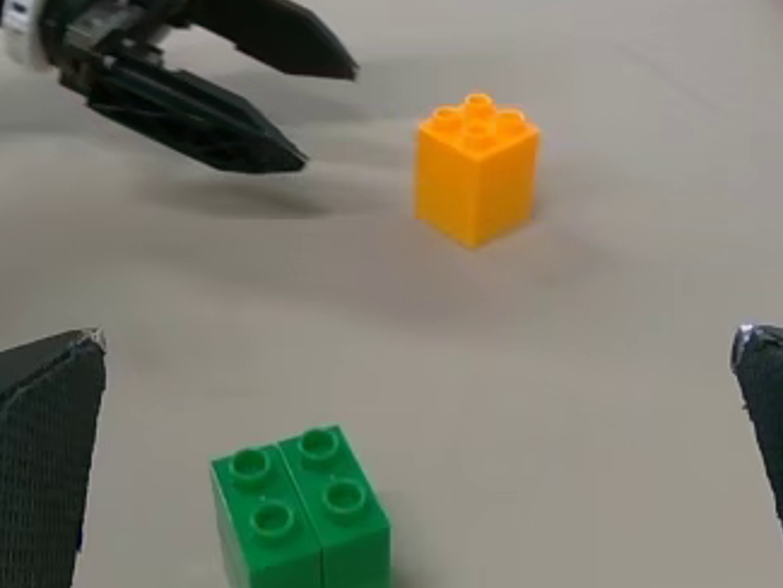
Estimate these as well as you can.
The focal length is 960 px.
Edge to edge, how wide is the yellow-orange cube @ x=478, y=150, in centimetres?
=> 4.0
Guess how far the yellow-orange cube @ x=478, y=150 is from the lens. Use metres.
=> 0.310
